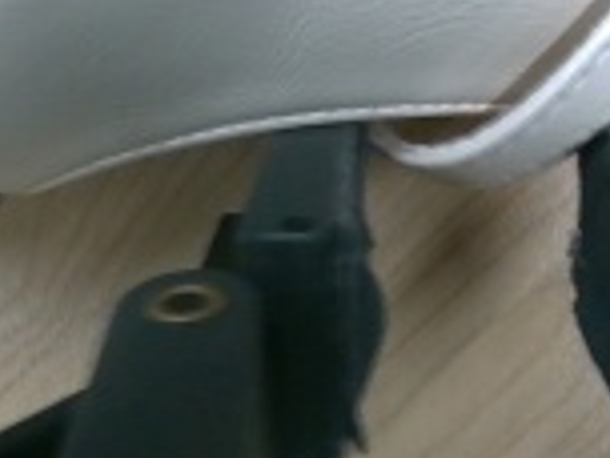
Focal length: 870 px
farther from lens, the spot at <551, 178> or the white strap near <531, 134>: The spot at <551, 178>
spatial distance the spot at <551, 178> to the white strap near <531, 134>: 4 cm
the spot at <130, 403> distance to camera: 7 cm
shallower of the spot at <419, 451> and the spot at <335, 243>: The spot at <335, 243>
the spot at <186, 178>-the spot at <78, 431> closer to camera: The spot at <78, 431>
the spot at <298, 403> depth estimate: 8 cm
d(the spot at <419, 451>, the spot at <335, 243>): 6 cm
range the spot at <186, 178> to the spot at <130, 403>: 7 cm
